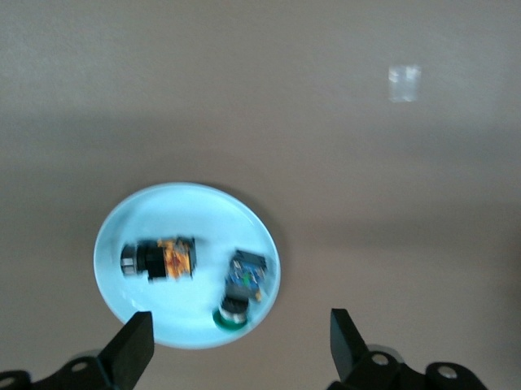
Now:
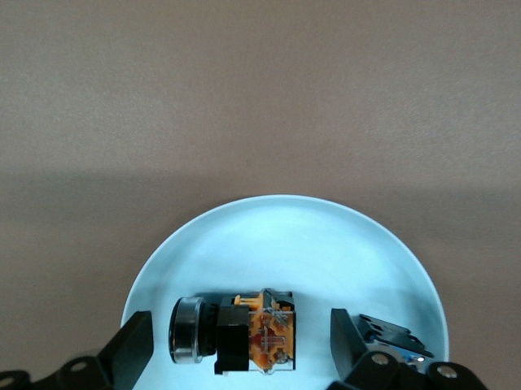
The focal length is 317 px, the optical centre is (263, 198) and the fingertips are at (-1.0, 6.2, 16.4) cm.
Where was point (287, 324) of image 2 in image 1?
[186, 256]
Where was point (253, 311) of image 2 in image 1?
[167, 250]
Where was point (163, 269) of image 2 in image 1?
[115, 226]
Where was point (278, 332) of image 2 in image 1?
[181, 260]
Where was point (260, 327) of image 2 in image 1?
[172, 258]
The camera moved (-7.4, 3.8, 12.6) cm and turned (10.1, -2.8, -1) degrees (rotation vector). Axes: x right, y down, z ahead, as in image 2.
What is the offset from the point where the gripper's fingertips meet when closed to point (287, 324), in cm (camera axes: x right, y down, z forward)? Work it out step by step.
Match in image 1: (186, 256)
Lens distortion: small
With the camera's turn undone = (186, 256) rotated by (-10.1, 2.8, 1) degrees = (197, 314)
Parallax in x = 197 - 287 = -90 px
Pixels from centre = 197 - 263 = -66 px
Depth = (focal length · move right - pixels from centre · move ahead) / parallax = (317 · (-7.4) - (-66) · 12.6) / (-90) = (-2345.8 - (-831.6)) / (-90) = -1514.2 / (-90) = 16.8 cm
Right of the camera = (x - centre x) · depth / focal length = (287 - 263) · 16.8 / 317 = 1.3 cm
Down from the camera = (y - centre y) · depth / focal length = (324 - 198) · 16.8 / 317 = 6.7 cm
From the fingertips = (right, down, depth) - fingertips = (1.3, 6.7, 16.8) - (-1.0, 6.2, 16.4) = (2.3, 0.5, 0.4) cm
Between the fingers? maybe
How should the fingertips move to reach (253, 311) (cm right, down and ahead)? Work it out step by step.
Match in image 1: (167, 250)
Lens distortion: small
With the camera's turn undone = (167, 250) rotated by (-10.1, 2.8, 1) degrees = (178, 307)
Parallax in x = 178 - 253 = -75 px
Pixels from centre = 178 - 263 = -85 px
Depth = (focal length · move right - pixels from centre · move ahead) / parallax = (317 · (-7.4) - (-85) · 12.6) / (-75) = (-2345.8 - (-1071)) / (-75) = -1274.8 / (-75) = 17.0 cm
Right of the camera = (x - centre x) · depth / focal length = (253 - 263) · 17.0 / 317 = -0.5 cm
Down from the camera = (y - centre y) · depth / focal length = (311 - 198) · 17.0 / 317 = 6.1 cm
From the fingertips = (right, down, depth) - fingertips = (-0.5, 6.1, 17.0) - (-1.0, 6.2, 16.4) = (0.5, -0.1, 0.6) cm
Between the fingers? maybe
